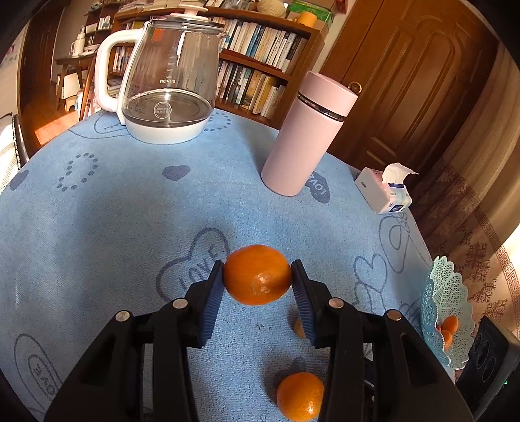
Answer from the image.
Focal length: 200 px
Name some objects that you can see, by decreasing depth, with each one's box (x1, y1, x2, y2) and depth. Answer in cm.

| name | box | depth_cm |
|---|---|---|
| book | [265, 85, 285, 120] | 90.2 |
| book | [260, 86, 277, 117] | 85.8 |
| book | [241, 70, 262, 109] | 82.5 |
| book | [253, 76, 276, 114] | 79.8 |
| book | [286, 38, 307, 75] | 68.1 |
| book | [274, 33, 296, 69] | 67.0 |
| tissue pack | [355, 163, 417, 214] | 32.1 |
| glass electric kettle | [95, 4, 227, 144] | 20.8 |
| pink thermos bottle | [261, 71, 358, 196] | 19.2 |

